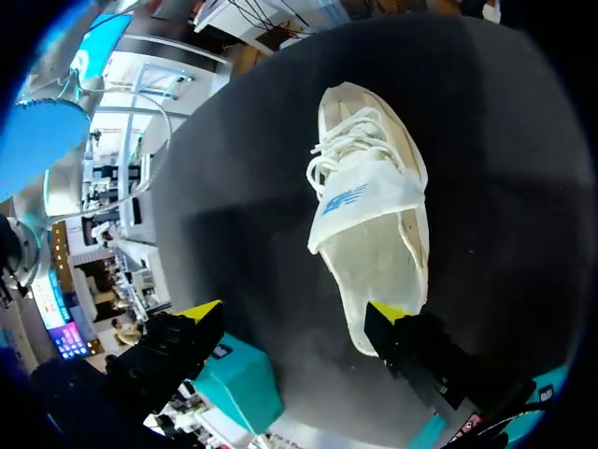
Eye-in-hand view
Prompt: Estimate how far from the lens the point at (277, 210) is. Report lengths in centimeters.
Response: 31.7 centimeters

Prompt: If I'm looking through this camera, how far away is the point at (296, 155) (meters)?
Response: 0.282 meters

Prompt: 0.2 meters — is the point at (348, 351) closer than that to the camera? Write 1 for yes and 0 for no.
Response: 0

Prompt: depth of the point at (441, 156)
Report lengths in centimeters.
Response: 17.4 centimeters

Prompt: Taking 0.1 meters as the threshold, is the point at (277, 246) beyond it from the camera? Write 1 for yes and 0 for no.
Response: 1

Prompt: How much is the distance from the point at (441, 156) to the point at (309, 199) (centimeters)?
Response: 19.0 centimeters

